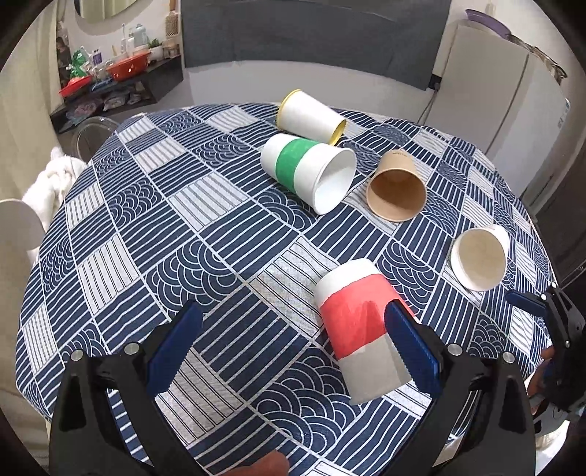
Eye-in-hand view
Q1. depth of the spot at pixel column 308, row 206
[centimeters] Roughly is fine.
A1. around 25 centimeters

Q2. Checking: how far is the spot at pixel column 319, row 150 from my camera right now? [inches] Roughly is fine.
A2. around 8 inches

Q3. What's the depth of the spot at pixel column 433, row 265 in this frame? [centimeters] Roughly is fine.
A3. around 22 centimeters

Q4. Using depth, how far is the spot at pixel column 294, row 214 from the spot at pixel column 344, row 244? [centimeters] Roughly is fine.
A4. around 6 centimeters

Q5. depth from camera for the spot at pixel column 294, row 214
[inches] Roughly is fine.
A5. around 10 inches

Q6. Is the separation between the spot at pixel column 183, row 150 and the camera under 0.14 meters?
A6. no

